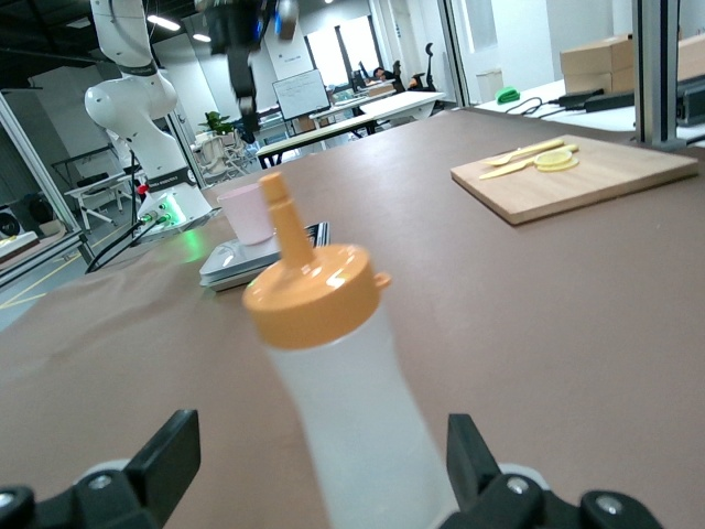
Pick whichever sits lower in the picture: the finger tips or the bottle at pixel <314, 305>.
The finger tips
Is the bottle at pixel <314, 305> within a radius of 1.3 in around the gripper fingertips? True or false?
False
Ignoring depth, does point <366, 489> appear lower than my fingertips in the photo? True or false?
True
